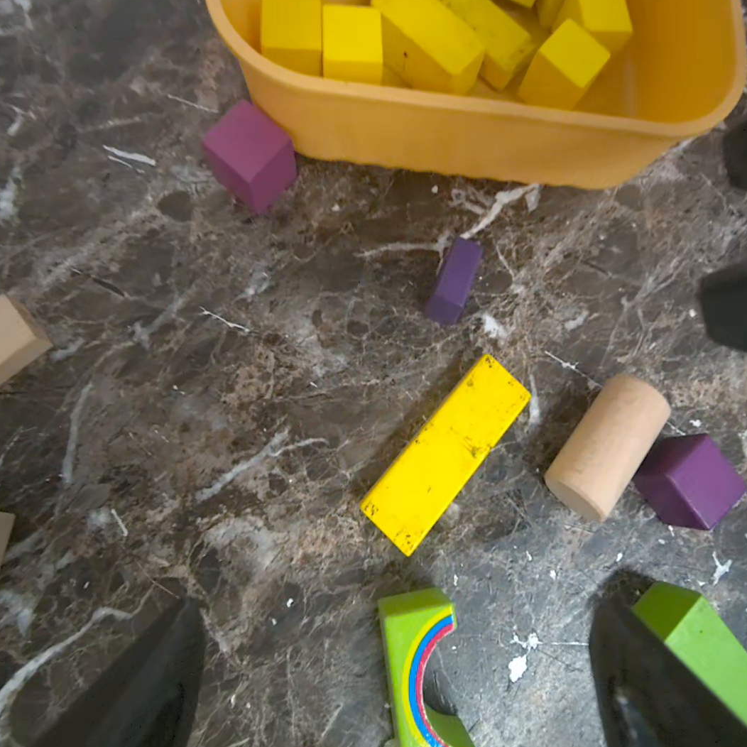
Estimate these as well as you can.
(1) Rotate this picture by 180°. Which side is the wooden cylinder at pixel x=598, y=459 on relative to the yellow bar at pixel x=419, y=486, right or left?
Solution: left
(2) For a vector drawn from the yellow bar to the wooden cylinder at pixel x=598, y=459 in image coordinates, does its horizontal component point left or right?
Solution: right
